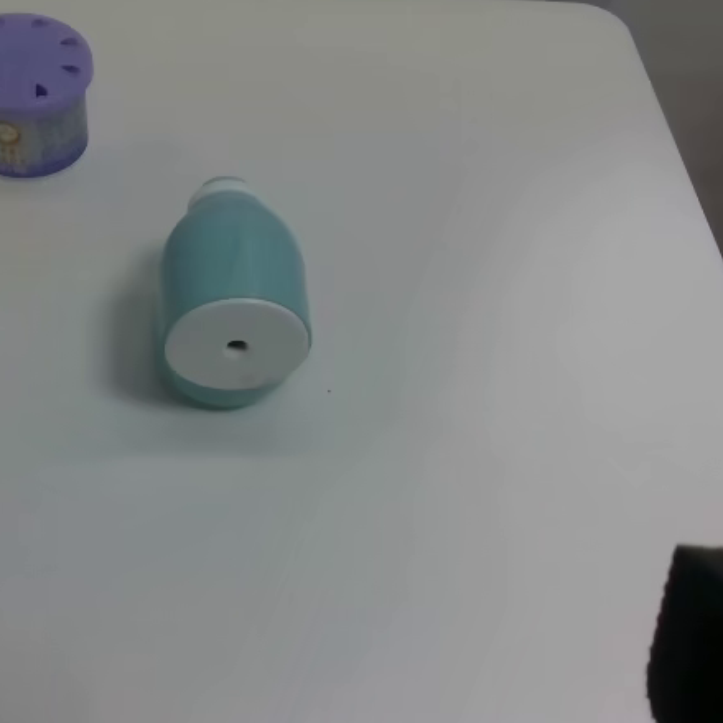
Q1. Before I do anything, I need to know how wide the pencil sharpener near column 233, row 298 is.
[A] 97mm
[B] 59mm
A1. [B]

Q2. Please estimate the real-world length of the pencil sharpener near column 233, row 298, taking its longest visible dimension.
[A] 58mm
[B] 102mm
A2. [B]

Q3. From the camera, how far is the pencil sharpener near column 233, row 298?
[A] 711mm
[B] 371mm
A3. [B]

